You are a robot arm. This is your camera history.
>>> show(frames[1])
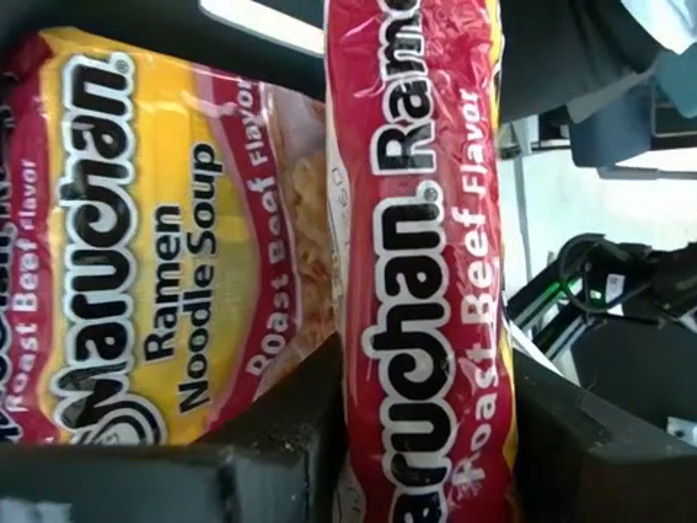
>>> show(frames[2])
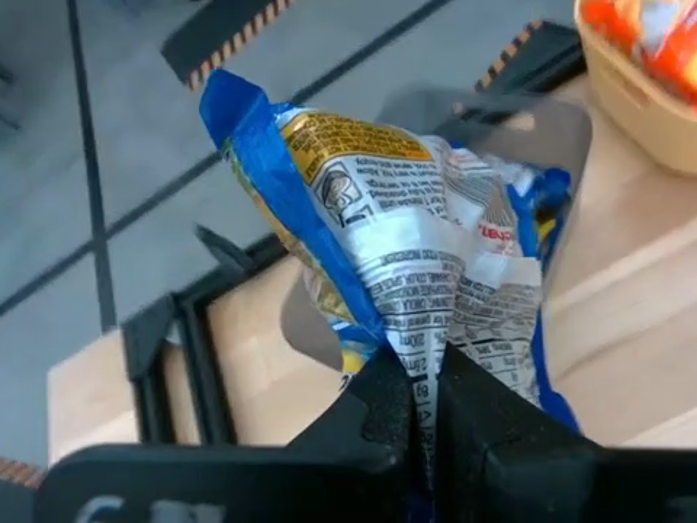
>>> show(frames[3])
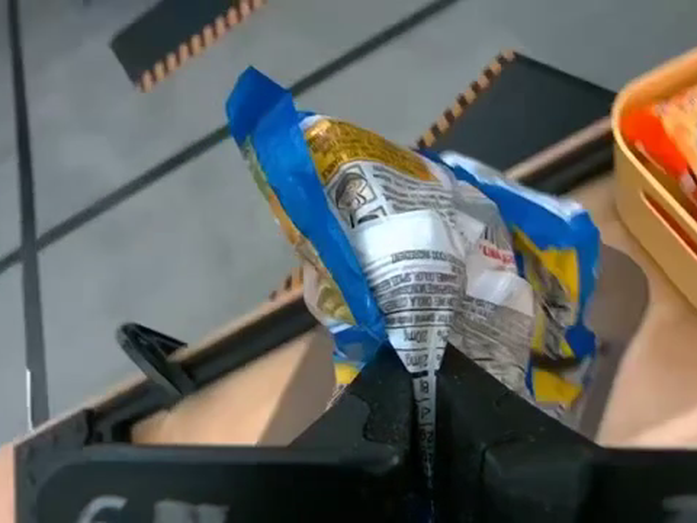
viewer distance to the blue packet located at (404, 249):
9 centimetres
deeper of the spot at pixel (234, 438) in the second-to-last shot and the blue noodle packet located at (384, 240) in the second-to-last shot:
The spot at pixel (234, 438) in the second-to-last shot
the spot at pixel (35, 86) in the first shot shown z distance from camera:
10 centimetres
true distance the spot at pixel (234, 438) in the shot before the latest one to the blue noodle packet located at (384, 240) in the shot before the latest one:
32 centimetres
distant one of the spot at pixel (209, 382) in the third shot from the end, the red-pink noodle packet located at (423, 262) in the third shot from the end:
The spot at pixel (209, 382) in the third shot from the end
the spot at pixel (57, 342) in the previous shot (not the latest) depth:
172 centimetres
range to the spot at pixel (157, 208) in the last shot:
157 centimetres
